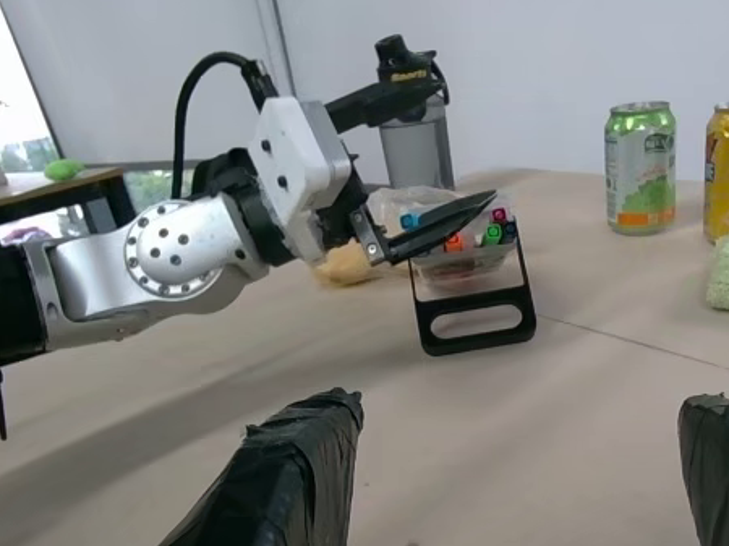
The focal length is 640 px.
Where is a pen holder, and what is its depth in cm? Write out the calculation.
Position in the image: (477, 276)
Opposite edges: (412, 291), (524, 269)
Size in the image = sqrt((524 - 412)^2 + (291 - 269)^2) = 114 px
Physical size: about 7.6 cm
Depth = focal length * physical size / size in the image = 640 * 7.6 / 114 = 42.7 cm
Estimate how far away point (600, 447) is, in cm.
30.4
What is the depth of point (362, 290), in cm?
54.7
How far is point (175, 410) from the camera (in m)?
0.401
